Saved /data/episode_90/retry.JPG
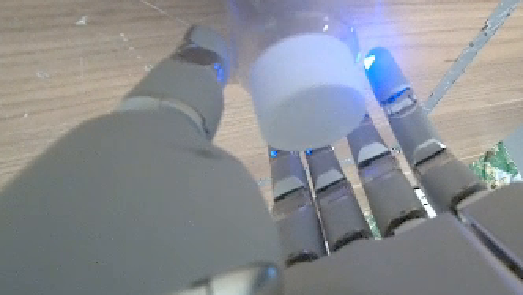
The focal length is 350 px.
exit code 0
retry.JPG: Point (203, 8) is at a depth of 17.6 centimetres.
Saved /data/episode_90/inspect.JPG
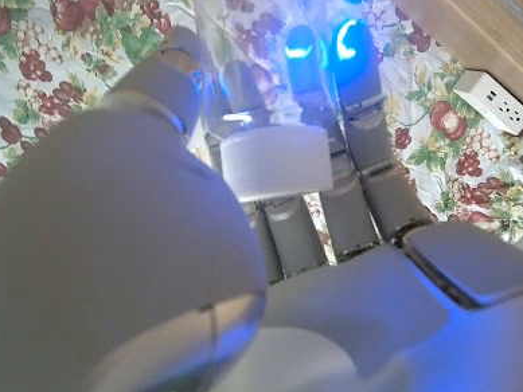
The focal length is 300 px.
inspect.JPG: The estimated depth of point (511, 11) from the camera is 30.7 centimetres.
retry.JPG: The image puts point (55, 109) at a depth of 22.0 centimetres.
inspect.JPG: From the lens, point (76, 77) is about 64.9 centimetres away.
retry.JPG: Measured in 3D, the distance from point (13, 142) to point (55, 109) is 3.8 centimetres.
